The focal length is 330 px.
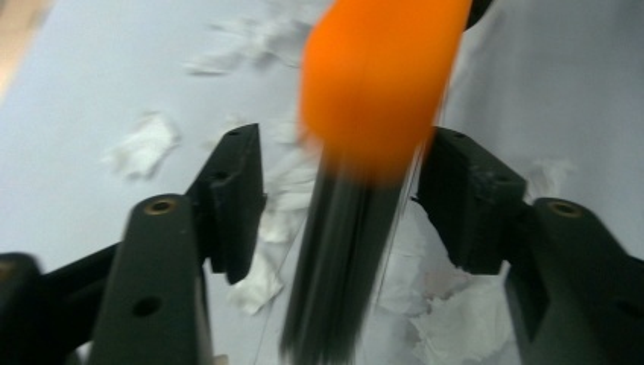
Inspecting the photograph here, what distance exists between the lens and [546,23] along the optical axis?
0.215 meters

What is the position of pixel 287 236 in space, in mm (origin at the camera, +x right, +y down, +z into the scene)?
(-22, 35, 213)

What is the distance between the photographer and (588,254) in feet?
0.208

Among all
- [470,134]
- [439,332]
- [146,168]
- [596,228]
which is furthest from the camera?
[146,168]

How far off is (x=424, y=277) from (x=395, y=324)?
32 millimetres

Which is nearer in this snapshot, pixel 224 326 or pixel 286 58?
pixel 224 326

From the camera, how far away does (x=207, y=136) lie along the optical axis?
0.244 meters

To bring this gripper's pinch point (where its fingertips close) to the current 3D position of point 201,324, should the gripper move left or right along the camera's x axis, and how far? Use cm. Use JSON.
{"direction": "left", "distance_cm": 2.5}

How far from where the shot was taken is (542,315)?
64mm

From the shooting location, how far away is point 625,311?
0.179ft

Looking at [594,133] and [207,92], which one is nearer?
[594,133]

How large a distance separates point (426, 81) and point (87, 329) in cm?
9.9

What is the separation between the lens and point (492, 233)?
82mm

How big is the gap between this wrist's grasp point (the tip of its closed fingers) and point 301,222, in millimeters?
112

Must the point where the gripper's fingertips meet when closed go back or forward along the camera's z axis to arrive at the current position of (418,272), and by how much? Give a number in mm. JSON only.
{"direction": "forward", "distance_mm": 85}

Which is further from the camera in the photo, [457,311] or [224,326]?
[224,326]

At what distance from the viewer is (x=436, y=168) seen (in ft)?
0.330

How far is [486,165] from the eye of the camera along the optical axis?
0.085 m

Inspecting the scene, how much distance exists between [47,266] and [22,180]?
0.080 m

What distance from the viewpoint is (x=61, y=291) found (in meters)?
0.070

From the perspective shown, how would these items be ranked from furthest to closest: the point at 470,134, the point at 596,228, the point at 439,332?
the point at 470,134 → the point at 439,332 → the point at 596,228

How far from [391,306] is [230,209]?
0.143 meters

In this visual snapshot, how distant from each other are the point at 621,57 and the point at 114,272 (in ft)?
0.917

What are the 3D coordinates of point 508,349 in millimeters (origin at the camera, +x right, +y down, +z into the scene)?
(100, 89, 175)

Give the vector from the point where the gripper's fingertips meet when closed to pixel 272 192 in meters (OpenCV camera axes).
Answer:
(-0.038, 0.011, 0.112)

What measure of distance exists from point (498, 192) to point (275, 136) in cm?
17.4

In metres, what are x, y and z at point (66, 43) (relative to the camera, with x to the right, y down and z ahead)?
(-0.231, -0.126, 0.295)
